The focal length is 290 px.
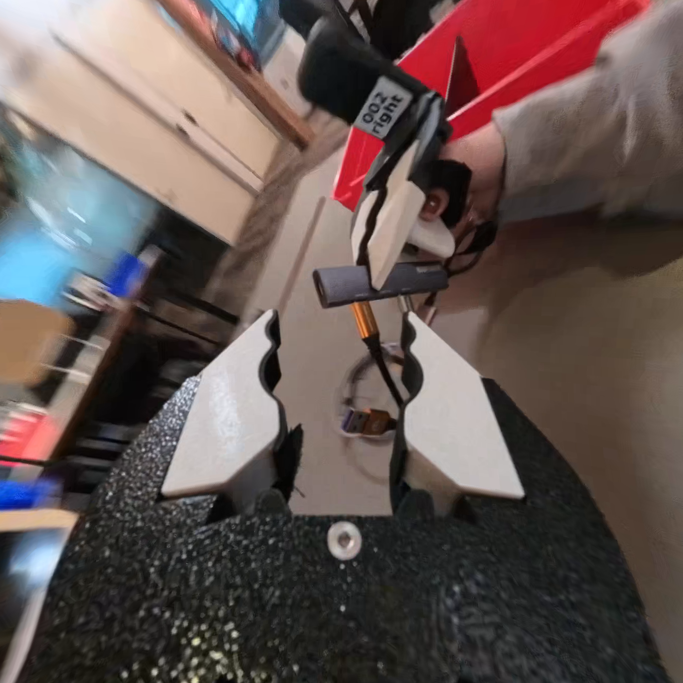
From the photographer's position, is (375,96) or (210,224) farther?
(210,224)

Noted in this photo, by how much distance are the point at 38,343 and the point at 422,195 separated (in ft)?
5.61

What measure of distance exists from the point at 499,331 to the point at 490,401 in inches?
7.98

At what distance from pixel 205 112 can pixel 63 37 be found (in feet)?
4.51

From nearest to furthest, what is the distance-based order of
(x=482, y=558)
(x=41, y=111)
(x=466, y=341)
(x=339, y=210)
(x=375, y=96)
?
(x=482, y=558) → (x=375, y=96) → (x=466, y=341) → (x=339, y=210) → (x=41, y=111)

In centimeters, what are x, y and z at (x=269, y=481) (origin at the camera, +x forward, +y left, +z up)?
(6.9, 1.7, -3.4)

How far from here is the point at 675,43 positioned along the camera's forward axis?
0.16 meters

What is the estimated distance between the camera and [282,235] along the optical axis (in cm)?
75.0

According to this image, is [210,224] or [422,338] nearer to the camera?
[422,338]

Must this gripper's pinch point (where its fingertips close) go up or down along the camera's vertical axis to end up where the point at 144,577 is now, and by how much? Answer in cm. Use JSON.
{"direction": "down", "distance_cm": 5.3}

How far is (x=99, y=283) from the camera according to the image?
2.12 meters

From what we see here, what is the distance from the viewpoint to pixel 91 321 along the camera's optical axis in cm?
180.4

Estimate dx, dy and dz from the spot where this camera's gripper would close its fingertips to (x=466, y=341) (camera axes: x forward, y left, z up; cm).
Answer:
(12.5, -12.0, -1.5)

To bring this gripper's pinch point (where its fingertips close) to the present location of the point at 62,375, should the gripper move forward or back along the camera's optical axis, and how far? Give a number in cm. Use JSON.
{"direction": "forward", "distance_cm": 126.0}

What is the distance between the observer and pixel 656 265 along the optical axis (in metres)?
0.20

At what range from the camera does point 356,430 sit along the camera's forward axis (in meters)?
0.14

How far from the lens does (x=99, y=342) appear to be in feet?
4.45

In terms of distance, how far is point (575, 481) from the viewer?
0.208 ft

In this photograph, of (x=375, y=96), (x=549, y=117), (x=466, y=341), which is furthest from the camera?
(x=466, y=341)

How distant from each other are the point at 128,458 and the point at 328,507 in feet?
0.94

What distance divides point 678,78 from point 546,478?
24.7cm

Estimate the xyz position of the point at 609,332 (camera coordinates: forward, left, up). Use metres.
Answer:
(0.204, -0.191, 0.006)

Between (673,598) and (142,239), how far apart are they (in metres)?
4.31

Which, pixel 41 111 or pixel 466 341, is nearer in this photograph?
pixel 466 341

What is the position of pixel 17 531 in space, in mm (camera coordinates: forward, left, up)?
(319, 360, -211)

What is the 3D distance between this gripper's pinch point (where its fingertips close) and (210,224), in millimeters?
4419

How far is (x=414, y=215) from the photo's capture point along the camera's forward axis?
169mm
